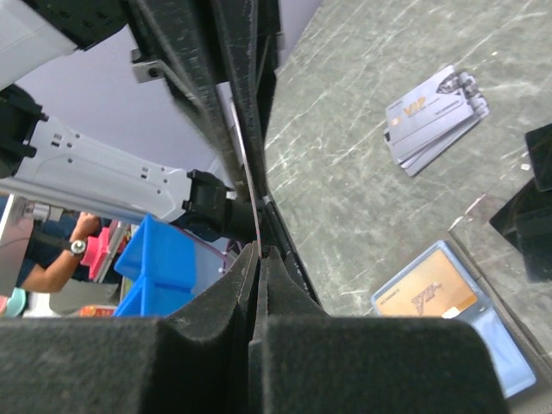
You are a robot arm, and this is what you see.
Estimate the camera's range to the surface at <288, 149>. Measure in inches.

24.6 in from the camera.

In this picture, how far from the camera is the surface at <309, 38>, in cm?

67.6 cm from the camera.

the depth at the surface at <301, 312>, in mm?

The depth is 81 mm.

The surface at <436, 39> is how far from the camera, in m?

The surface at <436, 39> sits about 0.428 m away.

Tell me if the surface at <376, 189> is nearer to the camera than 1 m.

yes

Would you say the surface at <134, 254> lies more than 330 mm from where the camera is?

yes

